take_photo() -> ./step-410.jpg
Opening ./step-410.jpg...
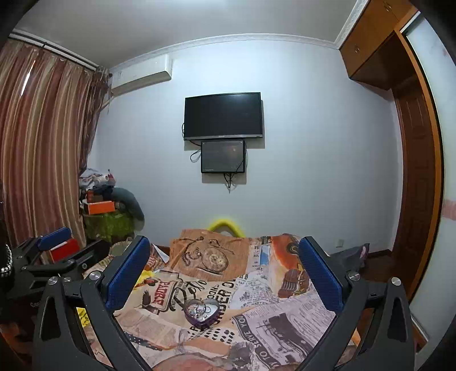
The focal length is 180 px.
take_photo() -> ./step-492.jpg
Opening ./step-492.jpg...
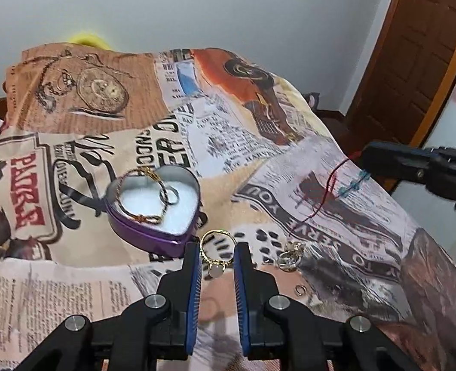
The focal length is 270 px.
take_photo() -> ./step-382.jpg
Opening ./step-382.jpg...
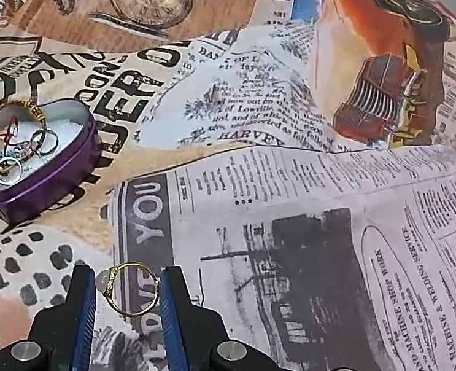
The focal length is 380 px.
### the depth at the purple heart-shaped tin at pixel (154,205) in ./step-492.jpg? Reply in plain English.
I'd say 0.26 meters.

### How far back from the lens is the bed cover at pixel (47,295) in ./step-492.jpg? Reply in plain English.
0.17 meters from the camera.

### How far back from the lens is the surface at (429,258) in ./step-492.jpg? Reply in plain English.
Depth: 0.28 meters.

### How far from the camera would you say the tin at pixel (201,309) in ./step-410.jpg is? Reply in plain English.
0.40 meters, roughly.

